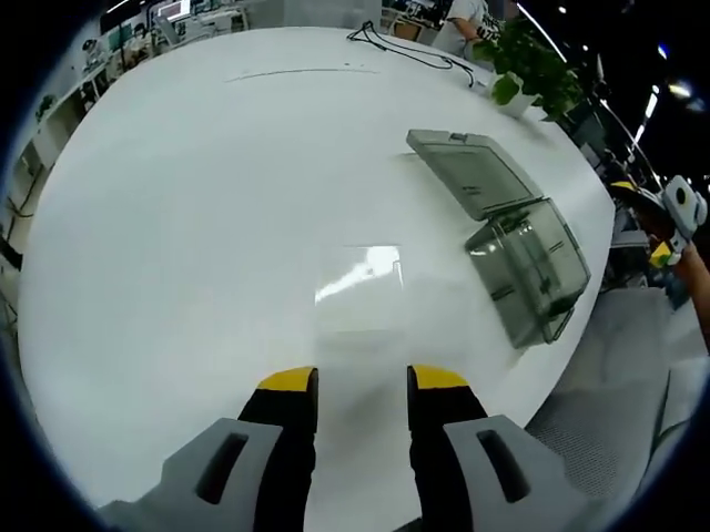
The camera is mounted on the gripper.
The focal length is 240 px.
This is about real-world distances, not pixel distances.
est. distance the point at (174, 173) to the point at (225, 310) = 15 cm.
farther from viewpoint the point at (418, 79) vs the point at (462, 165) = The point at (418, 79).
direct distance the point at (536, 194)–the point at (462, 165) = 12 cm.
the point at (368, 441)/the point at (387, 103) closer to camera = The point at (368, 441).
